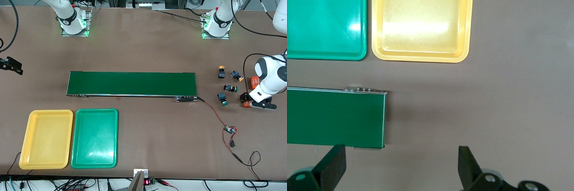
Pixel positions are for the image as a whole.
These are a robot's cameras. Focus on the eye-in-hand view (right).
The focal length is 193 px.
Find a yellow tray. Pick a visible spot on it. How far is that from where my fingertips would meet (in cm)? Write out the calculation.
Where the fingertips would meet: pixel (403, 150), depth ~ 16.4 cm
Yellow tray: pixel (422, 10), depth ~ 53.0 cm
Ahead = object depth - fingertip depth = 53.0 - 16.4 = 36.6 cm
Right of the fingertips ~ 2.7 cm
Down from the fingertips ~ -25.5 cm
Distance = sqrt(ahead**2 + right**2 + down**2) = sqrt(36.6**2 + 2.7**2 + (-25.5)**2) = 44.7 cm
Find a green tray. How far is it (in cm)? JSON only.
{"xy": [318, 8], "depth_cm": 52.3}
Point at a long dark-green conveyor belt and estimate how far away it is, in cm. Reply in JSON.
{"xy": [318, 115], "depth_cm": 49.7}
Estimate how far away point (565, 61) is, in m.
0.56
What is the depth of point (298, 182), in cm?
10.1
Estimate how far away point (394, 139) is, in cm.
58.6
